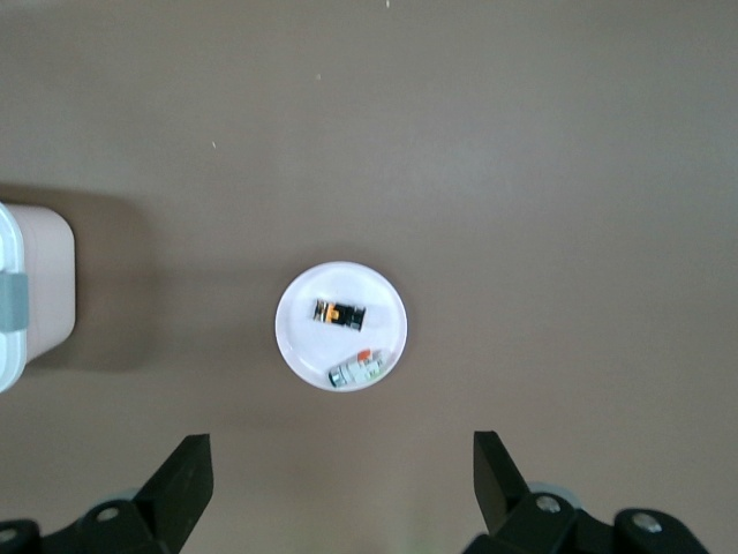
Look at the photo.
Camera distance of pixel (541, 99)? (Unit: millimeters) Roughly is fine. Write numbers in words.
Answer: five hundred ninety-two millimetres
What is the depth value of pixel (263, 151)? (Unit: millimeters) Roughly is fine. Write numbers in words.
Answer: six hundred three millimetres
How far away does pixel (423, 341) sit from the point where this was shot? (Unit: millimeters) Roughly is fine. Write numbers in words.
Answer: six hundred forty-four millimetres
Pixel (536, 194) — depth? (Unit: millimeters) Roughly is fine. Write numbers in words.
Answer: six hundred eleven millimetres
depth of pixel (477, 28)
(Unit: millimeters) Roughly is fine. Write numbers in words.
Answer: five hundred seventy-eight millimetres
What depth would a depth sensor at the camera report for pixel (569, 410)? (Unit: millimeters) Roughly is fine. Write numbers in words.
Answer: six hundred fifty-nine millimetres
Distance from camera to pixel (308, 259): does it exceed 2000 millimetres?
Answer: no
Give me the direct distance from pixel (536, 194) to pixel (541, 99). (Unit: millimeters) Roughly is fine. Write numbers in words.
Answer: one hundred twenty-five millimetres
